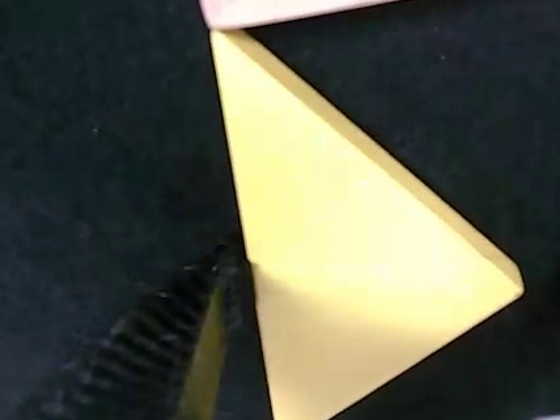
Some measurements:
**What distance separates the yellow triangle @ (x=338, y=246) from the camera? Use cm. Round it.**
12 centimetres.

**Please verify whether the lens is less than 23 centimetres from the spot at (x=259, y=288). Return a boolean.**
True

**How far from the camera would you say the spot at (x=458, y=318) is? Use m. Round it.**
0.12 metres.

